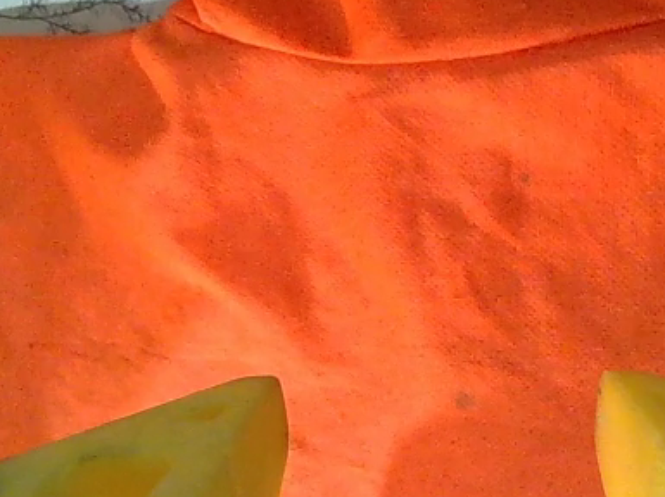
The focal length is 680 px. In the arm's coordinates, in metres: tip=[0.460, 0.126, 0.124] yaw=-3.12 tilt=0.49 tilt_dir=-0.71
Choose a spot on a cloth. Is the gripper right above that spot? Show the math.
Cloth: at (481, 166)
Spot straight below the gripper: (573, 237)
Offset right in the picture ≈ -0.026 m
Offset up in the picture ≈ 0.019 m
Picture right, in the arm's axes = (cos(yaw), sin(yaw)) = (cos(-3.12), sin(-3.12)) = (-1.000, -0.022)
Picture up, in the arm's axes = (-sin(yaw), cos(yaw)) = (0.022, -1.000)
Move = offset right · picture right + offset up · picture up = -0.026 · (-1.000, -0.022) + 0.019 · (0.022, -1.000) = (0.026, -0.018) m
Target = tip + move = (0.460, 0.126) + (0.026, -0.018) = (0.486, 0.108) m
Distance to move = √(0.026² + (-0.018)²) = 0.032 m
Lined up (within 0.02 m)? 0.032 ≥ 0.02, so no
